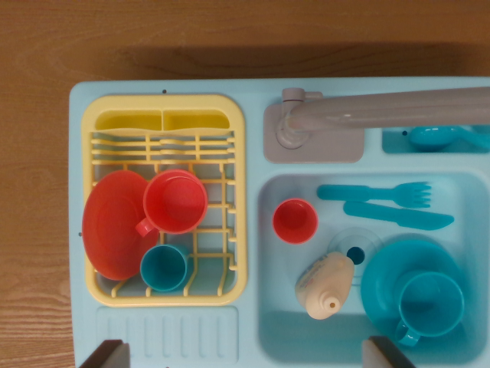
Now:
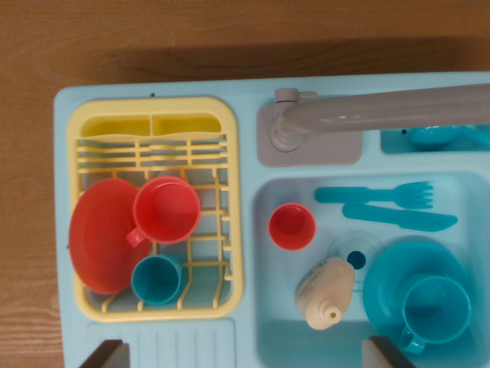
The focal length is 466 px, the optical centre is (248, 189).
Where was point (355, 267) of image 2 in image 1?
[354, 263]
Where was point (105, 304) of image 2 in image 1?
[114, 290]
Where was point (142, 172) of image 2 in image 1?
[152, 166]
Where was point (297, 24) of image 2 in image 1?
[304, 26]
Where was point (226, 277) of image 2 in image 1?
[230, 268]
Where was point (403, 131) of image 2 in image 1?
[404, 132]
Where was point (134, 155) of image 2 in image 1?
[144, 149]
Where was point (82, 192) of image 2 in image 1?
[95, 182]
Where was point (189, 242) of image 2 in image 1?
[195, 234]
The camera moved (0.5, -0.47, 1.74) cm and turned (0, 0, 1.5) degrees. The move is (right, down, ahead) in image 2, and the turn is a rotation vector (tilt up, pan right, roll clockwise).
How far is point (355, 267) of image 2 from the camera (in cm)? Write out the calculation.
In image 1: (354, 263)
Lens distortion: small
Corrected for the turn = (354, 263) rotated by (0, 0, -1.5) degrees = (356, 260)
Shift in y = 260 − 267 = -7 px, too small to triangulate
Estimated depth ≈ 45.2 cm
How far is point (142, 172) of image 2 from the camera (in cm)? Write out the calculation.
In image 1: (152, 166)
Lens distortion: small
Corrected for the turn = (152, 166) rotated by (0, 0, -1.5) degrees = (151, 169)
Shift in x = 151 − 142 = 9 px, too small to triangulate
Estimated depth ≈ 43.2 cm
